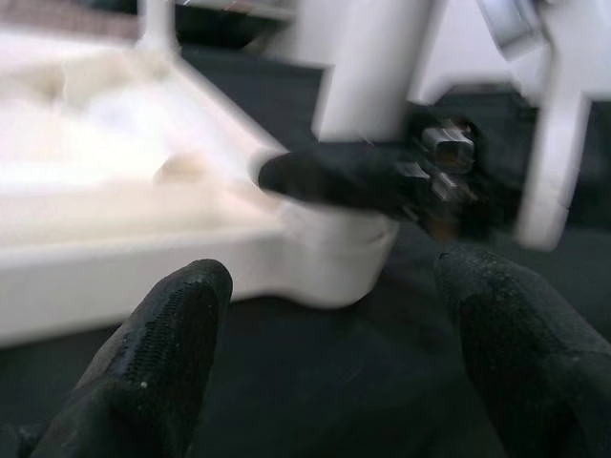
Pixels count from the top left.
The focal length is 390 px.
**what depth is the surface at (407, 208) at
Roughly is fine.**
Somewhere near 13 centimetres.

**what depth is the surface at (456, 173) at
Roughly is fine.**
Somewhere near 12 centimetres.

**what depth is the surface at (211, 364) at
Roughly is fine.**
Somewhere near 9 centimetres.

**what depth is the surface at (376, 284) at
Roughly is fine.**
Somewhere near 23 centimetres.

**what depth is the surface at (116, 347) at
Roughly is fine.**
Somewhere near 6 centimetres.

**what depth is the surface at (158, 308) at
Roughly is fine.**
Somewhere near 7 centimetres.

